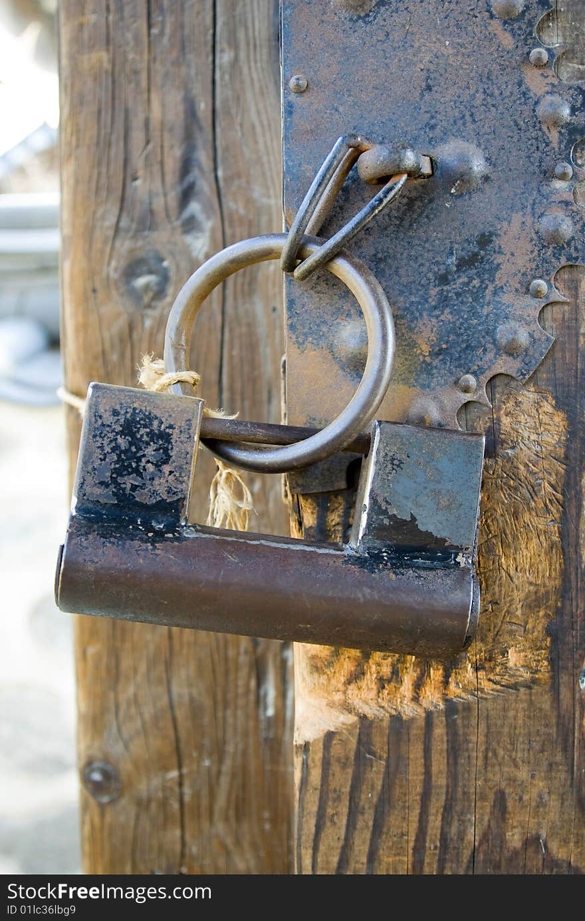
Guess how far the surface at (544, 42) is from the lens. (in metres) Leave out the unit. 0.467
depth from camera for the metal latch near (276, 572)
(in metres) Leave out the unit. 0.438
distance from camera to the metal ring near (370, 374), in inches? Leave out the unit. 17.3
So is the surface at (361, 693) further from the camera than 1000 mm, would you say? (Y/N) N
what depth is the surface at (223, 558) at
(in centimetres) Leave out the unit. 43.9
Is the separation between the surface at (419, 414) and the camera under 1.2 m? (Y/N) Y
